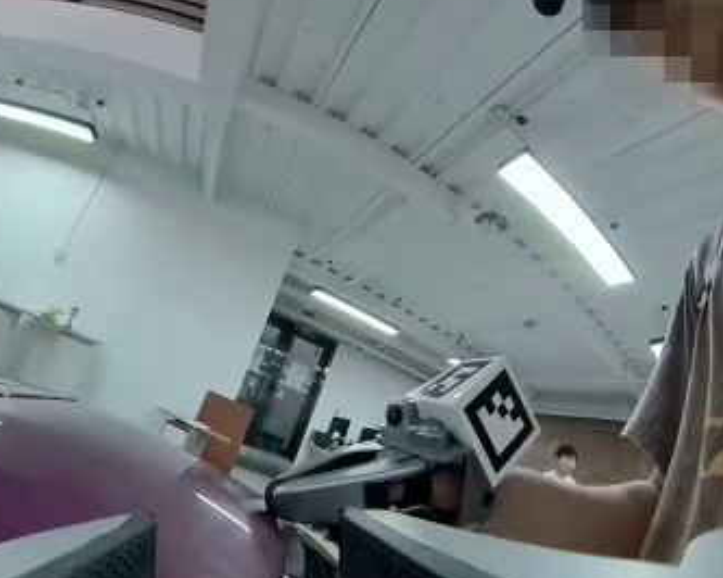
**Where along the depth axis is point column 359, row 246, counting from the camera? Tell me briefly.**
Point column 359, row 246 sits about 11.5 feet away.

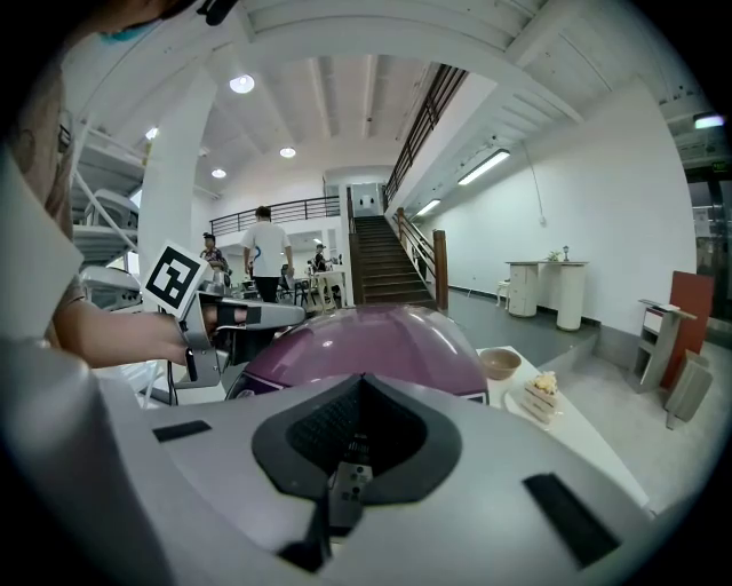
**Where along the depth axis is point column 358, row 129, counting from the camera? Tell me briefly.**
Point column 358, row 129 sits about 17.9 feet away.

